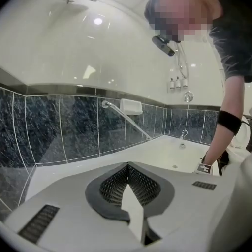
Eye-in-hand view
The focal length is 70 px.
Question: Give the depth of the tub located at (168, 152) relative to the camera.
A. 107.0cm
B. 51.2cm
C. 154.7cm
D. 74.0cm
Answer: D

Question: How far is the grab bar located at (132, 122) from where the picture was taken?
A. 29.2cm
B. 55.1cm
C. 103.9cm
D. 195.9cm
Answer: B

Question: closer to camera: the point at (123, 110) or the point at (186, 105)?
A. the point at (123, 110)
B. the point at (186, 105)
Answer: A

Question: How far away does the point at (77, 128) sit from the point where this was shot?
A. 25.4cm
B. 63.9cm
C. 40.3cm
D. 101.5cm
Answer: C

